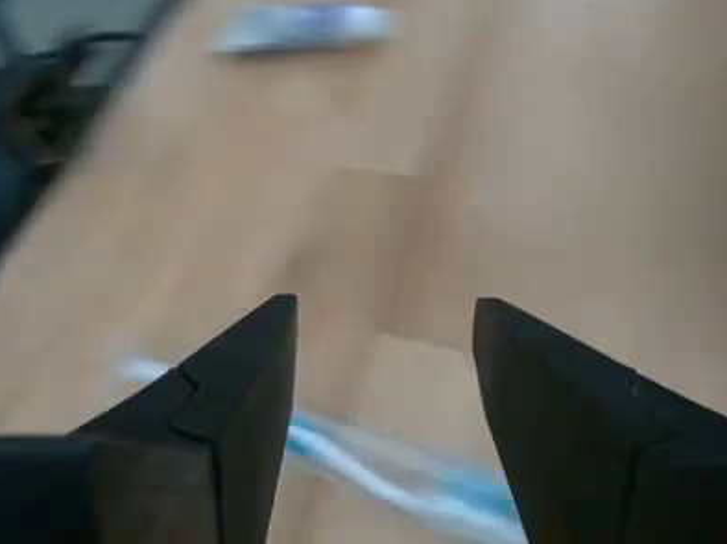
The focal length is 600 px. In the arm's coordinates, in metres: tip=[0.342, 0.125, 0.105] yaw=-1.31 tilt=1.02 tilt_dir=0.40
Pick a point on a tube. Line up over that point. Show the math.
Tube: at (305, 28)
Going straight down, the gripper lands at: (449, 474)
Gap right in the image ≈ -0.053 m
Gap up in the image ≈ 0.232 m
Image right, in the arm's axes = (cos(yaw), sin(yaw)) = (cos(-1.31), sin(-1.31)) = (0.258, -0.966)
Image up, in the arm's axes = (-sin(yaw), cos(yaw)) = (0.966, 0.258)
Move = gap right × image right + gap up × image up = -0.053 × (0.258, -0.966) + 0.232 × (0.966, 0.258) = (0.210, 0.111) m
Target = tip + move = (0.342, 0.125) + (0.210, 0.111) = (0.552, 0.236) m
Distance to move = √(0.210² + 0.111²) = 0.238 m
Lined up already (within 0.02 m)? 0.238 ≥ 0.02, so no
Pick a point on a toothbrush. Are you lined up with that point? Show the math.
Toothbrush: at (373, 469)
Going straight down, the gripper lands at: (449, 474)
Gap right in the image ≈ -0.025 m
Gap up in the image ≈ 0.003 m
Image right, in the arm's axes = (cos(yaw), sin(yaw)) = (cos(-1.31), sin(-1.31)) = (0.258, -0.966)
Image up, in the arm's axes = (-sin(yaw), cos(yaw)) = (0.966, 0.258)
Move = gap right × image right + gap up × image up = -0.025 × (0.258, -0.966) + 0.003 × (0.966, 0.258) = (-0.004, 0.025) m
Target = tip + move = (0.342, 0.125) + (-0.004, 0.025) = (0.338, 0.150) m
Distance to move = √((-0.004)² + 0.025²) = 0.025 m
Lined up (within 0.02 m)? 0.025 ≥ 0.02, so no
